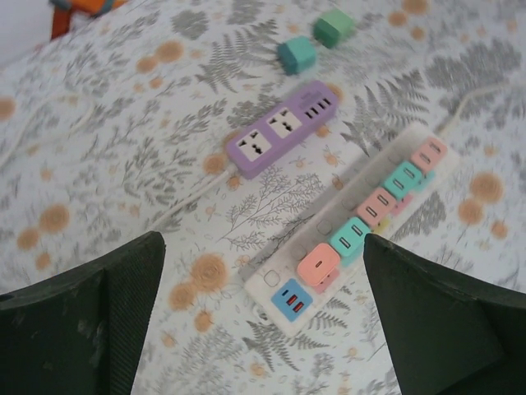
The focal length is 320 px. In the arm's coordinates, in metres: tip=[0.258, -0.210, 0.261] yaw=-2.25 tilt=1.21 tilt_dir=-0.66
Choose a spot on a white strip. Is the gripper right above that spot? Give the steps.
White strip: pixel (325, 225)
Going straight down, the gripper lands at: (275, 281)
Error right in the picture ≈ 0.058 m
Error up in the picture ≈ 0.062 m
Picture right, in the arm's axes = (cos(yaw), sin(yaw)) = (cos(-2.25), sin(-2.25)) = (-0.628, -0.778)
Picture up, in the arm's axes = (-sin(yaw), cos(yaw)) = (0.778, -0.628)
Move = error right × picture right + error up × picture up = 0.058 × (-0.628, -0.778) + 0.062 × (0.778, -0.628) = (0.012, -0.084) m
New position = tip + move = (0.258, -0.210) + (0.012, -0.084) = (0.270, -0.294) m
Length of the move = √(0.012² + (-0.084)²) = 0.085 m
Lined up (within 0.02 m)? 0.085 ≥ 0.02, so no
